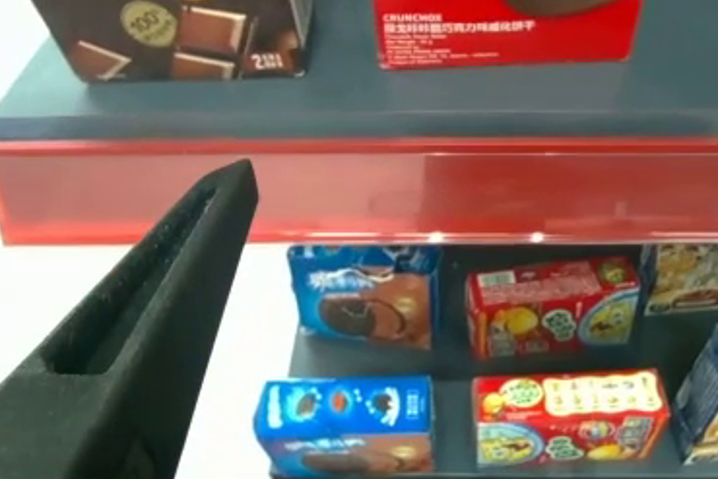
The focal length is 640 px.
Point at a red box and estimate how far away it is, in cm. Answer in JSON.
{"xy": [592, 414], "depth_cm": 50.6}
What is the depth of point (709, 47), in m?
0.285
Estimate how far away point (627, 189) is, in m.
0.253
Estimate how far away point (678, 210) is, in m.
0.254
